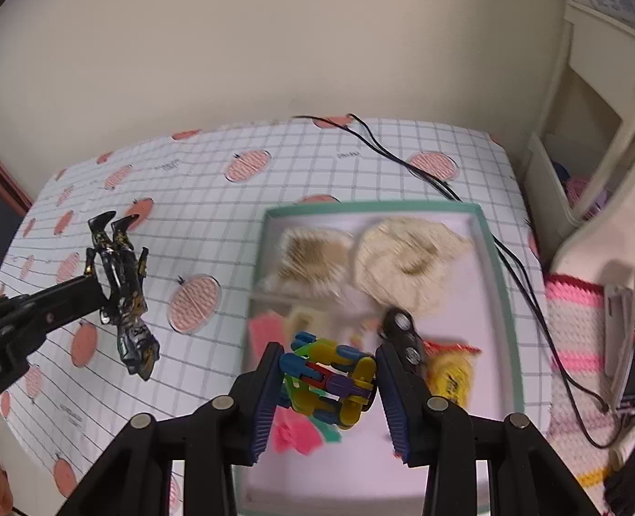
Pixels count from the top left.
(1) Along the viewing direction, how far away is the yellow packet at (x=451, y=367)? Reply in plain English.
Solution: I'd say 0.179 m.
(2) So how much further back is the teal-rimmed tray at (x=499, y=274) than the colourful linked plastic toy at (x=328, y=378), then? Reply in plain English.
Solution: 0.116 m.
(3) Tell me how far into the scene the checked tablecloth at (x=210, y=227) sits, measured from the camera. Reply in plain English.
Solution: 0.317 m, roughly.
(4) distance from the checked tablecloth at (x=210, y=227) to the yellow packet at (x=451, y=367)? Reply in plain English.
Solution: They're about 0.290 m apart.
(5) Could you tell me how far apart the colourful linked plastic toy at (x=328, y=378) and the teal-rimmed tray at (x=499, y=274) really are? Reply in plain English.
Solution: I'd say 0.203 m.
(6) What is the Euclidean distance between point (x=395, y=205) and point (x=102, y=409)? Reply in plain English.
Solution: Estimated: 0.397 m.
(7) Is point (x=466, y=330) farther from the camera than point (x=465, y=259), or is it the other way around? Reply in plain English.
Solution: That would be point (x=465, y=259).
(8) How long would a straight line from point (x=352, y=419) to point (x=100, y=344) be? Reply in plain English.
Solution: Just about 0.319 m.
